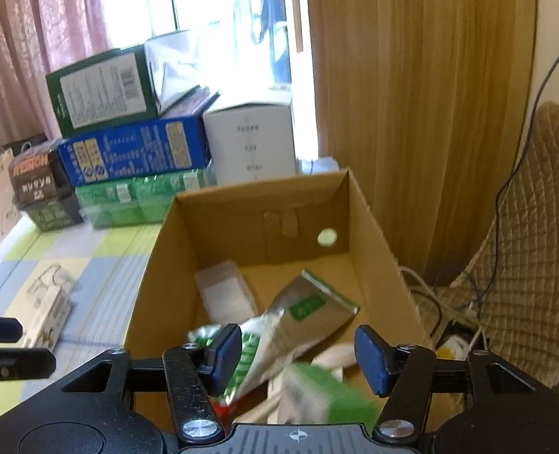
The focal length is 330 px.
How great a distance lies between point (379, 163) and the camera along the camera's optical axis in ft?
2.279

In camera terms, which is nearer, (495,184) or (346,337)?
(346,337)

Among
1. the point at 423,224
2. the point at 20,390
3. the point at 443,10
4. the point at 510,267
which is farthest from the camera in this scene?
the point at 423,224

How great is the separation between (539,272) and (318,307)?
0.475 metres

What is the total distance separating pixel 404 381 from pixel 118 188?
1.839 ft

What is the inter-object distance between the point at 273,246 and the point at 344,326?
14.0cm

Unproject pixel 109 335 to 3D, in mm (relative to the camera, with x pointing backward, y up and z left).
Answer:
(-389, -139, 226)

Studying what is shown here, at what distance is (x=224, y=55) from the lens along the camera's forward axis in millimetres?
1672

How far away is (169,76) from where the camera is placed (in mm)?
479

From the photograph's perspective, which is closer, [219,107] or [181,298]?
[181,298]

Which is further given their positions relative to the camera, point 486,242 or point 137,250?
point 486,242

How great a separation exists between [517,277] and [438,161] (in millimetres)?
308

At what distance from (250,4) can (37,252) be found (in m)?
1.680

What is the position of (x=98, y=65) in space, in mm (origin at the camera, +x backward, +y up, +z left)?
(-410, 245, 270)

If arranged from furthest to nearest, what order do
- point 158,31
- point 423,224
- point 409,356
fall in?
1. point 158,31
2. point 423,224
3. point 409,356

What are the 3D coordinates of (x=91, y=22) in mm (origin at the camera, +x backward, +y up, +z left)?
(-1131, 927, 839)

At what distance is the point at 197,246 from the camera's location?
428 millimetres

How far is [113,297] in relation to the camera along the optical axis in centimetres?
44.3

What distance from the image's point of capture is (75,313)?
424 millimetres

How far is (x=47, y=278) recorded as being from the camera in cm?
44.6

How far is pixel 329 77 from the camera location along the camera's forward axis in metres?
0.592

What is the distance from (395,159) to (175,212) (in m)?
0.500

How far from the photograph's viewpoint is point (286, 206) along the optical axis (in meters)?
0.401
